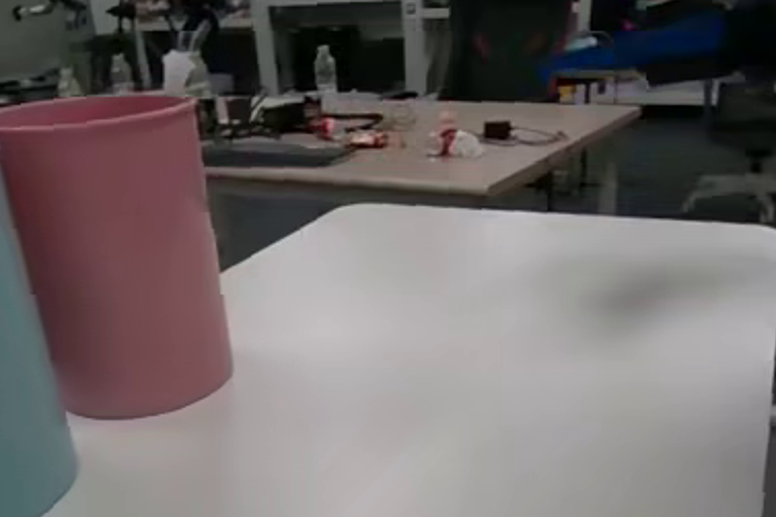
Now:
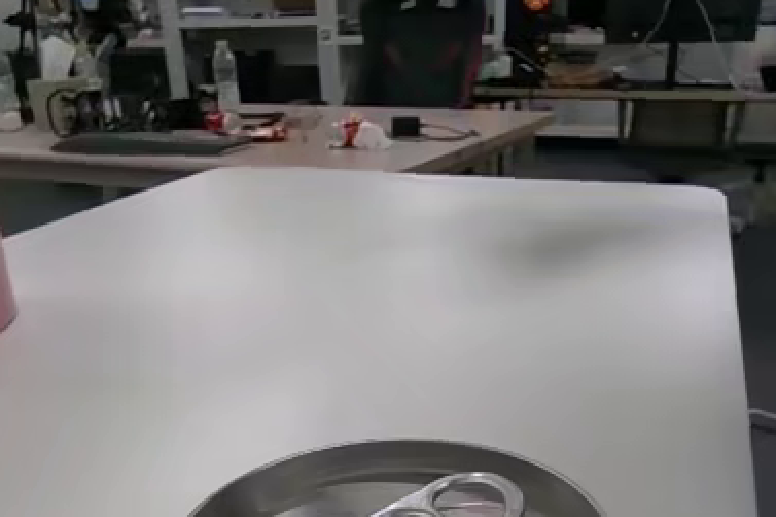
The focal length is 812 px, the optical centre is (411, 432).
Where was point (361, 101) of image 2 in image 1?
[451, 94]
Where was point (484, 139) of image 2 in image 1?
[571, 142]
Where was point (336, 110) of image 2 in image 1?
[429, 106]
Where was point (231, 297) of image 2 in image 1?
[386, 347]
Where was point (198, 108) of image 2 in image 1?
[303, 113]
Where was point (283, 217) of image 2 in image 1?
[411, 262]
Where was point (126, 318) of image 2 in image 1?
[314, 366]
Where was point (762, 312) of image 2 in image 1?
out of view
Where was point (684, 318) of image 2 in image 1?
[733, 369]
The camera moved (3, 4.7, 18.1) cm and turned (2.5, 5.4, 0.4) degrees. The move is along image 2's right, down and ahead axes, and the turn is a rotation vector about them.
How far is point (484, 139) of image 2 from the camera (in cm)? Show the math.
Same point in image 1: (571, 142)
Lens distortion: small
With the camera's turn undone = (571, 142) rotated by (-2.5, -5.4, -0.4) degrees = (489, 184)
Parallax in y = 184 − 139 = 45 px
Pixels from centre = 184 − 432 = -248 px
Depth = (focal length × move down − pixels from centre × move ahead) ÷ parallax = (812 × 4.7 − (-248) × 18.1) ÷ 45 = (3816.4 − (-4488.8)) ÷ 45 = 8305.2 ÷ 45 = 184.6 cm
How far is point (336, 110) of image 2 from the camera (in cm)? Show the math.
Same point in image 1: (429, 106)
Lens distortion: small
With the camera's turn undone = (429, 106) rotated by (-2.5, -5.4, -0.4) degrees = (351, 146)
Parallax in y = 146 − 110 = 36 px
Pixels from centre = 146 − 432 = -286 px
Depth = (focal length × move down − pixels from centre × move ahead) ÷ parallax = (812 × 4.7 − (-286) × 18.1) ÷ 36 = (3816.4 − (-5176.6)) ÷ 36 = 8993 ÷ 36 = 249.8 cm
